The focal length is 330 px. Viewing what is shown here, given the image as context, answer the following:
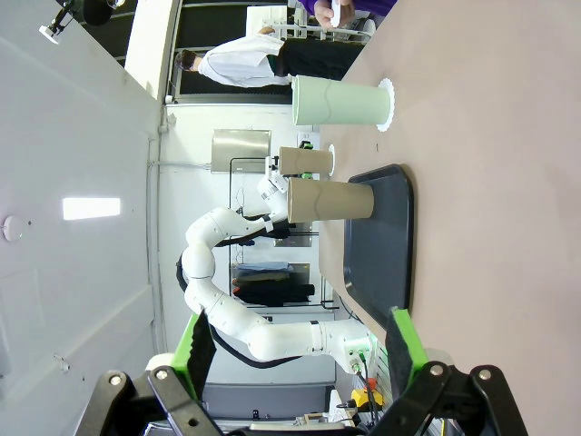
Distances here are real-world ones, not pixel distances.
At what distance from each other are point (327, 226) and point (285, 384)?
4.07 m

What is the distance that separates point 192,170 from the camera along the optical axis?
13.503 feet

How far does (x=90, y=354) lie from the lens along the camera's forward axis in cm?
227.1

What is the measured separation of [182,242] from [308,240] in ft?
5.44

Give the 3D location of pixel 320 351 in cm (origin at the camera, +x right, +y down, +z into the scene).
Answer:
(8.1, 39.3, 98.9)

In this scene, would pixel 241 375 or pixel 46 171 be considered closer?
pixel 46 171

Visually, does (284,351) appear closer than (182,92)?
Yes

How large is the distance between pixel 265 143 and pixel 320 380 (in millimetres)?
3414

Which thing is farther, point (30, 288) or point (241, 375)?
point (241, 375)

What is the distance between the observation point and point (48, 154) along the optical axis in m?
1.77

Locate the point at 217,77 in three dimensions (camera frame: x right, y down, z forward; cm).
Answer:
(-58.4, -112.3, 225.6)

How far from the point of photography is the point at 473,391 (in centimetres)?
8.4

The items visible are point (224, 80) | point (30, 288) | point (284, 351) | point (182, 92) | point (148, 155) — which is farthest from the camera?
point (182, 92)

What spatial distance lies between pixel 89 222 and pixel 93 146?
0.64 meters

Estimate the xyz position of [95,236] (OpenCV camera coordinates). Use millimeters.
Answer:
(-1750, 82, 2531)

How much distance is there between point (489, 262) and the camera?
27.6 cm

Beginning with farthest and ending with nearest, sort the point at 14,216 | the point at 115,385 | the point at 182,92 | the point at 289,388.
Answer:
the point at 289,388 → the point at 182,92 → the point at 14,216 → the point at 115,385

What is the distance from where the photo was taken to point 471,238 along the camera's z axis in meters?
0.31

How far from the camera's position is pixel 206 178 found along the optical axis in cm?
414.3

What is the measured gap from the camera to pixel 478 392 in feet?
0.27

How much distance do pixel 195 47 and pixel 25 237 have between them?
3557 mm

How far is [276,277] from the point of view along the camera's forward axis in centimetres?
410.3

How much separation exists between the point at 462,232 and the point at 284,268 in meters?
3.98
